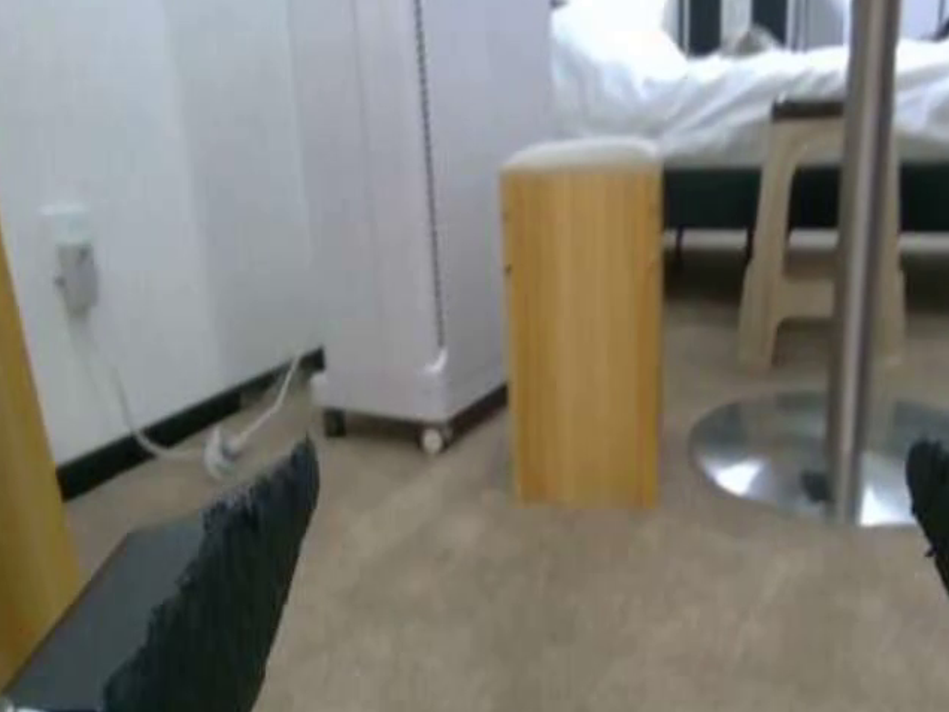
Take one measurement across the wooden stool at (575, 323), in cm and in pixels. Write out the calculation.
Physical size ≈ 23.7 cm
Edges: (508, 324), (662, 322)
Size in pixels = √((662 - 508)² + (324 - 322)²) = 154 px
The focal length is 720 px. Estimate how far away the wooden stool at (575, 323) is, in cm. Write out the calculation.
Depth = focal length · physical size / size in pixels = 720 · 23.7 / 154 = 110.8 cm
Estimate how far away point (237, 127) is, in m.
1.620
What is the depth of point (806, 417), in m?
1.417
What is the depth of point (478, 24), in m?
1.351
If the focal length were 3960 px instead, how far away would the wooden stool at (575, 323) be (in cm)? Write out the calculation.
Depth = focal length · physical size / size in pixels = 3960 · 23.7 / 154 = 609.4 cm
